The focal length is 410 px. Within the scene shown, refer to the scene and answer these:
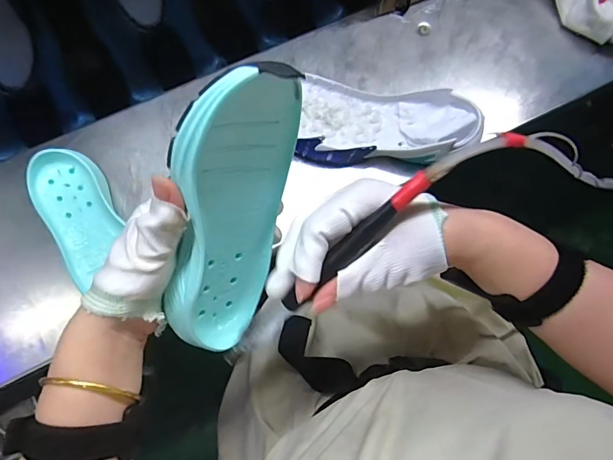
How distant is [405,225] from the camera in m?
0.254

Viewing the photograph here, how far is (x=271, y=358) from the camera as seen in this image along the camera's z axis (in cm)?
45.7

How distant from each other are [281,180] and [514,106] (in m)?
0.367

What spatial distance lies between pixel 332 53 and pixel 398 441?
17.34 inches

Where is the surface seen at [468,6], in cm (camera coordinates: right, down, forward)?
(21.3, -29.1, 53.7)

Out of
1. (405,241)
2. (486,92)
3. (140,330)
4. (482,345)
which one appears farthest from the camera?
(486,92)

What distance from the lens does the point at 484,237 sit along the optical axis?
26.4 centimetres

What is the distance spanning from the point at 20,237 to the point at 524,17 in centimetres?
66.7

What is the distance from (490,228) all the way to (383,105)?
0.262m

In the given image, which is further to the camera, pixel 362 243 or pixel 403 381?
pixel 403 381

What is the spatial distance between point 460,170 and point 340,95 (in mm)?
797

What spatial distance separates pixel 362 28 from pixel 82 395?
0.500 m

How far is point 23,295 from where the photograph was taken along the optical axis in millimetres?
456

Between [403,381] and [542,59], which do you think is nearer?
[403,381]

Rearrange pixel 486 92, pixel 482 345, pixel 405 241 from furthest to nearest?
1. pixel 486 92
2. pixel 482 345
3. pixel 405 241

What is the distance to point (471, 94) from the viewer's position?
0.518 m

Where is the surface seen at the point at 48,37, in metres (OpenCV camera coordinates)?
(-0.336, -0.251, 0.554)

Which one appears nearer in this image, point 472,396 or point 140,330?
point 472,396

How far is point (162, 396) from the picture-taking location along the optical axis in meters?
0.618

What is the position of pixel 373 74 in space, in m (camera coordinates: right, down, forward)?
(0.085, -0.193, 0.516)

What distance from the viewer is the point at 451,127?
456 mm

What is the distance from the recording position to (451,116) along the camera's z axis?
0.463m

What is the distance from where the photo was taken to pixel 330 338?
0.428m
